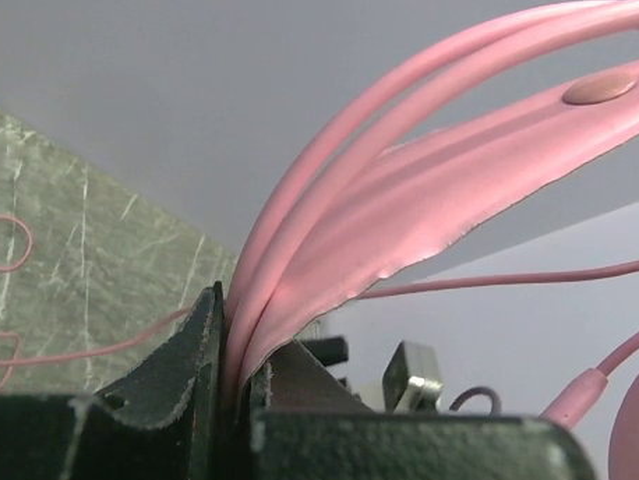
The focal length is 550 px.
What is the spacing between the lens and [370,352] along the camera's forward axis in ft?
3.672

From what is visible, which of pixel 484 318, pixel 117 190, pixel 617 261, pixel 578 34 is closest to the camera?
pixel 578 34

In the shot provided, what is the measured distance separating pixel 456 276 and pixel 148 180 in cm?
60.9

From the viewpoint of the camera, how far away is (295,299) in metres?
0.096

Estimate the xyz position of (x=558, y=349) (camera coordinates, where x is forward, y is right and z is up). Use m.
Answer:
(0.922, 0.386, -0.178)

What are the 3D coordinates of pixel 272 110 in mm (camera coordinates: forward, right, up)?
(718, -62, 170)

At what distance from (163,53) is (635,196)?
0.776 m

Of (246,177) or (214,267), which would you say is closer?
(246,177)

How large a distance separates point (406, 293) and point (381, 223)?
105.2 cm

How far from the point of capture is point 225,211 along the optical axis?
0.890m

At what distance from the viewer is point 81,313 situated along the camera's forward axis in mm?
664

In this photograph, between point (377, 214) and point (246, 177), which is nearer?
point (377, 214)

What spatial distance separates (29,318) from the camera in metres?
0.599

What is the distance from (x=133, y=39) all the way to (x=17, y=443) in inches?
25.77

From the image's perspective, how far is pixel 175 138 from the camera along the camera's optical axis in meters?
0.744

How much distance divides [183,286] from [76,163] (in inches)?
9.64

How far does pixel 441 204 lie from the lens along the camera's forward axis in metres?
0.091

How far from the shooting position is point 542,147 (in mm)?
91

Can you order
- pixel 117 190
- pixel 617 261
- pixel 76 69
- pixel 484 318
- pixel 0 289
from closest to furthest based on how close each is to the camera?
pixel 0 289 < pixel 76 69 < pixel 117 190 < pixel 617 261 < pixel 484 318

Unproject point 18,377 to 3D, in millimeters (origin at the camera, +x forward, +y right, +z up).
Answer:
(564, -327, -150)

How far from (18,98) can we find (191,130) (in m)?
0.223

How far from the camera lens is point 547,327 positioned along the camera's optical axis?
37.28 inches

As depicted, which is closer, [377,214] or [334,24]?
[377,214]
